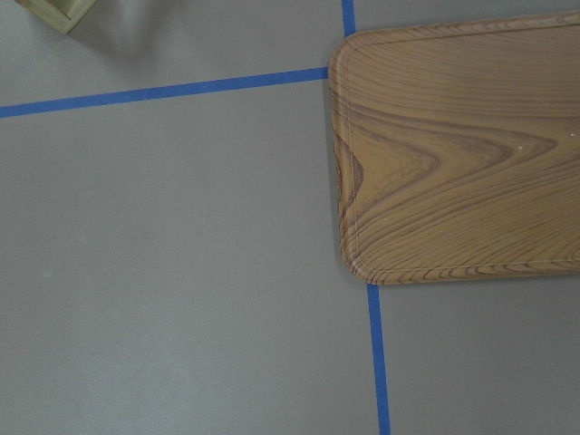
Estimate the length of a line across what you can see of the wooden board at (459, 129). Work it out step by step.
Physical size ≈ 21.5 cm
Edge pixels: (453, 23), (469, 278)
Size in the image = sqrt((469 - 453)^2 + (278 - 23)^2) = 256 px
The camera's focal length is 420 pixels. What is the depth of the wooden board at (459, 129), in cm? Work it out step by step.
Distance = focal length * physical size / size in the image = 420 * 21.5 / 256 = 35.3 cm
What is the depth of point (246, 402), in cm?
39.3
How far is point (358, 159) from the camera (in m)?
0.363
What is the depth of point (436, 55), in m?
0.353
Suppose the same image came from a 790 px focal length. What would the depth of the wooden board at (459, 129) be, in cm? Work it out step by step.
Distance = focal length * physical size / size in the image = 790 * 21.5 / 256 = 66.3 cm
